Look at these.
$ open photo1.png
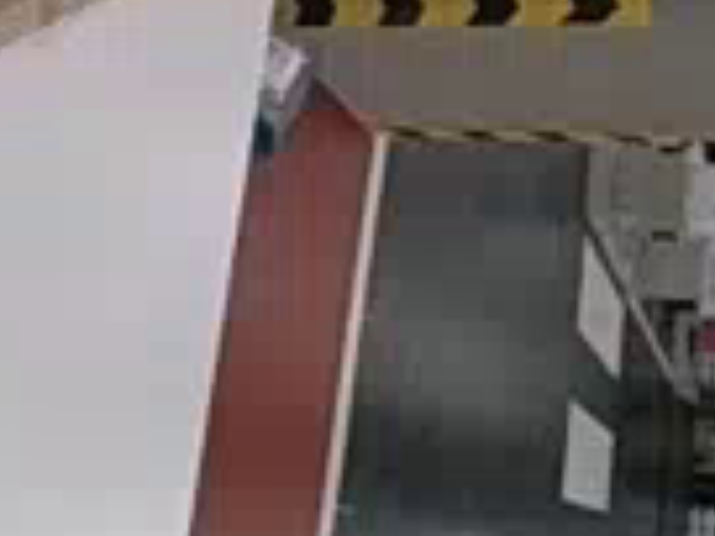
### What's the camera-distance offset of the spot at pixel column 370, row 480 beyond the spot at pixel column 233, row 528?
0.8 m

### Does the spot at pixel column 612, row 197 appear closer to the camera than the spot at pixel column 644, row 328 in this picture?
Yes

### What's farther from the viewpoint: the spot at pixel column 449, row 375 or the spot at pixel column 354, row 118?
The spot at pixel column 449, row 375

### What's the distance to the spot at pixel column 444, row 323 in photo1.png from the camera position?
4.0 m

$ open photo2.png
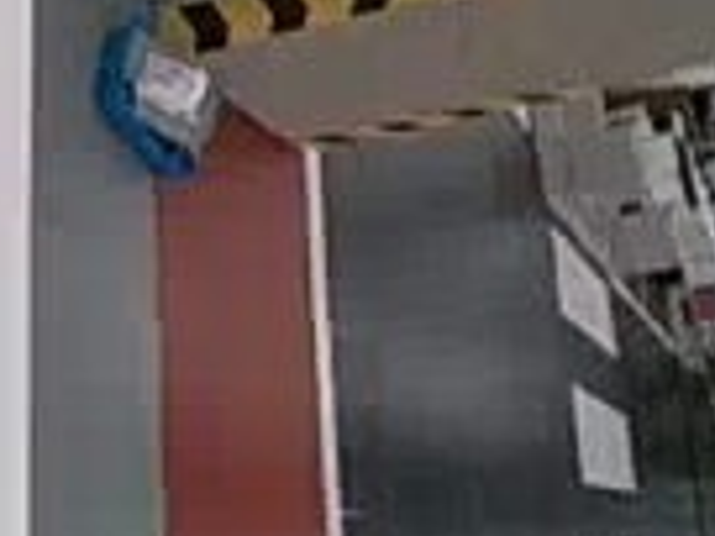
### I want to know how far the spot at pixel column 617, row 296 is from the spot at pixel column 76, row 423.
7.3 m

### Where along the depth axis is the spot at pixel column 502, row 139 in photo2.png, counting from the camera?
6.1 m

